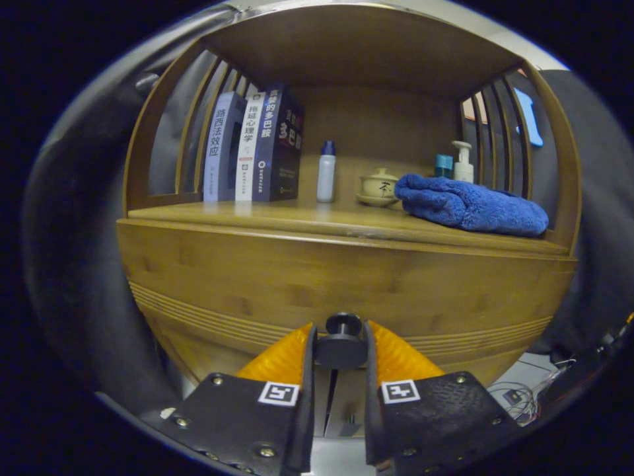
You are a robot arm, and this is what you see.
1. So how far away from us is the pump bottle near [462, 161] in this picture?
Approximately 0.346 meters.
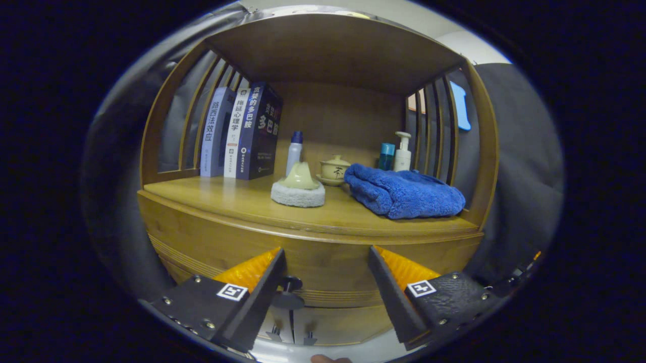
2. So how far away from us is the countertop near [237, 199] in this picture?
Approximately 0.194 meters.
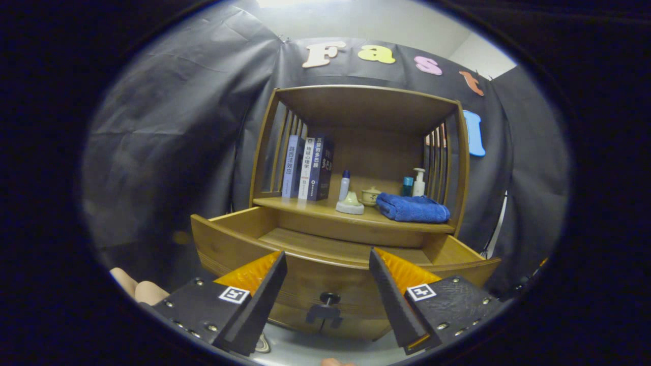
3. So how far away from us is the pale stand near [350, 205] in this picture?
Approximately 0.416 meters.
